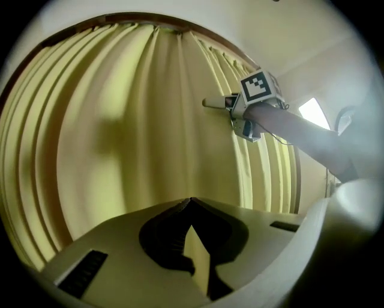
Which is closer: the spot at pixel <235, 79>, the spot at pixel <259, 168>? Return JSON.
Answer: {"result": "spot at pixel <259, 168>"}
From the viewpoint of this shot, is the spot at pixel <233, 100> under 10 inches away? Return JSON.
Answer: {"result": true}
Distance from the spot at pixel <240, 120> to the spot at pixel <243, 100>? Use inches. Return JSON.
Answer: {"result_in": 2.0}
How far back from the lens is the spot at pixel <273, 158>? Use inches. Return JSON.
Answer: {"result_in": 21.8}
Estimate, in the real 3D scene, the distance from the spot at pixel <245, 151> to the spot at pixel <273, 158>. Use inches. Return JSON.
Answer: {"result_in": 17.7}
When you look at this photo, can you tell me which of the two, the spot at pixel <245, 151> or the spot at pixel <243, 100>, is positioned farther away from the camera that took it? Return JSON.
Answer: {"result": "spot at pixel <245, 151>"}
